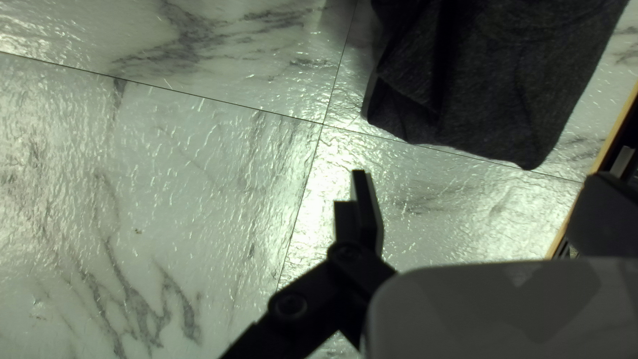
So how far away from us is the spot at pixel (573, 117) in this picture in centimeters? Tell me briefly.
Looks like 34.2 cm.
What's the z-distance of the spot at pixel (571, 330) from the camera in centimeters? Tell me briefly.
6.3 cm, roughly.
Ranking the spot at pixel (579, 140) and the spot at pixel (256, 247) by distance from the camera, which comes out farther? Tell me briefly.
The spot at pixel (579, 140) is the farther one.
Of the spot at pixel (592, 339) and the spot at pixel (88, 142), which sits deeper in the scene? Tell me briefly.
My answer is the spot at pixel (88, 142).
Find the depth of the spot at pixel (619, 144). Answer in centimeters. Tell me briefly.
The spot at pixel (619, 144) sits about 37.8 cm away.
